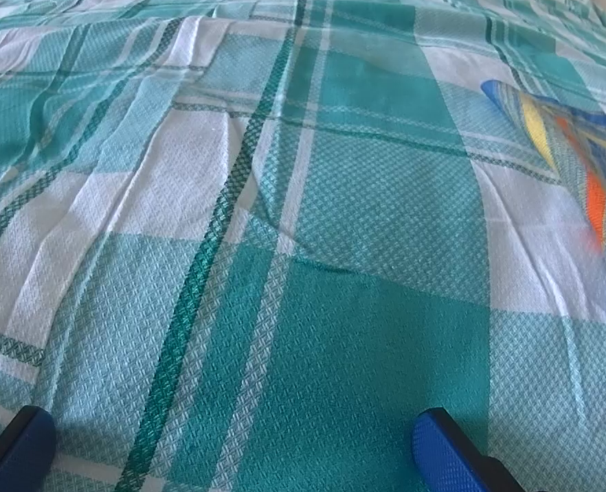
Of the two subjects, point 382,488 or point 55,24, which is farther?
point 55,24

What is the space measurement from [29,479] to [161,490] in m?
0.029

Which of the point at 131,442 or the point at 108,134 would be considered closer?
the point at 131,442

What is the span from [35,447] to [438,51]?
332mm

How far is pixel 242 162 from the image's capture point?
154mm

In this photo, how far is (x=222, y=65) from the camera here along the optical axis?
0.213m

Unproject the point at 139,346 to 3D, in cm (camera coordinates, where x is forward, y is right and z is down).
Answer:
(9.6, -4.0, 2.4)

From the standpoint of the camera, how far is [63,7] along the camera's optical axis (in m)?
0.340

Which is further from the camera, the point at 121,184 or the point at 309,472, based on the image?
the point at 121,184

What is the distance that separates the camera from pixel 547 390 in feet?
0.340

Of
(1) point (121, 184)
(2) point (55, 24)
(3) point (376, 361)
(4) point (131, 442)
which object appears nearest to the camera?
(4) point (131, 442)

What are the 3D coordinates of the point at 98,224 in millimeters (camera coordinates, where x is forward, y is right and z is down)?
(124, -65, -8)

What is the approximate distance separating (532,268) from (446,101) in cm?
12.0

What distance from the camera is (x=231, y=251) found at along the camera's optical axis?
0.401 feet

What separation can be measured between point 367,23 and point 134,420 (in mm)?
324

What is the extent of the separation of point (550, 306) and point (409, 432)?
0.073 m

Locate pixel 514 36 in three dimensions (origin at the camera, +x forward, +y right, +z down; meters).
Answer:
(0.348, 0.218, -0.211)

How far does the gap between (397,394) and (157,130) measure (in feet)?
0.446

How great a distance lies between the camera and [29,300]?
100 millimetres

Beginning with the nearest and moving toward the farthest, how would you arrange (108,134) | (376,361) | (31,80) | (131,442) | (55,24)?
1. (131,442)
2. (376,361)
3. (108,134)
4. (31,80)
5. (55,24)

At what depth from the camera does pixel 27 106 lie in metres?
0.179

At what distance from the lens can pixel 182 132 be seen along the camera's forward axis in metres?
0.165

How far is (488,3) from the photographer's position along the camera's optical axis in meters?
0.644
